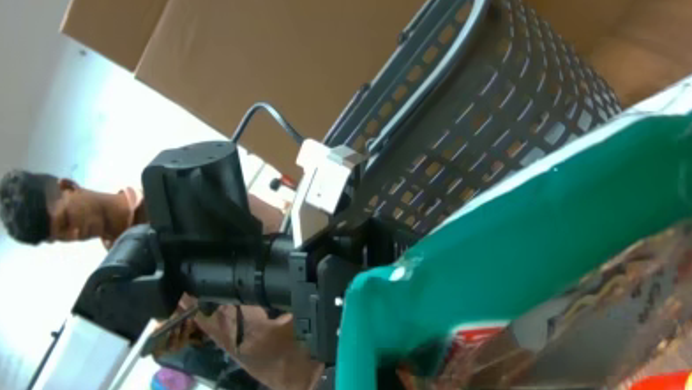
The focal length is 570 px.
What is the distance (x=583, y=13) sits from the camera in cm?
85.7

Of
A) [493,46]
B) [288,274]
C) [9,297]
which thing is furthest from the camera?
[9,297]

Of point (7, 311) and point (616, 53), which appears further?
point (7, 311)

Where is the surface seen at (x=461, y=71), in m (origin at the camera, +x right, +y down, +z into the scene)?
(0.102, -0.108, 0.496)

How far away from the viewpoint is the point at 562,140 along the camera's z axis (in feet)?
1.770

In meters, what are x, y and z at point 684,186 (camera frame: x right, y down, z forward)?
(0.058, -0.002, 0.096)

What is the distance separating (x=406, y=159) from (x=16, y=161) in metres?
2.685

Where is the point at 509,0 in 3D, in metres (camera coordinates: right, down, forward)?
(0.171, -0.203, 0.589)

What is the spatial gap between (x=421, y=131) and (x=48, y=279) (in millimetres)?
2973

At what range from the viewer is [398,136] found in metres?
0.534

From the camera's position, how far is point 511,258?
9.3cm

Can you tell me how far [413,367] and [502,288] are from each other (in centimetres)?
1.9

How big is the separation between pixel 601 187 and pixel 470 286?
28mm

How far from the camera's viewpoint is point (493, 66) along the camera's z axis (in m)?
0.501

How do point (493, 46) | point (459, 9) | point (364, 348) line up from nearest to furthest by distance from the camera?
point (364, 348), point (493, 46), point (459, 9)

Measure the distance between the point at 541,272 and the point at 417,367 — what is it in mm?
26

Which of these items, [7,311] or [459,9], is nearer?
[459,9]

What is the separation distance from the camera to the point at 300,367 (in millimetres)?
1432

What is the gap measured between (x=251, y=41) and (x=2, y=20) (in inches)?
77.56

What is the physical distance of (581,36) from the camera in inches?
34.41

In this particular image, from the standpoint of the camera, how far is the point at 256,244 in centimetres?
42.8

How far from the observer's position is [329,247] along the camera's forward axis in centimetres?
41.9

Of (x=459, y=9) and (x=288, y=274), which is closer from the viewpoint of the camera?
(x=288, y=274)
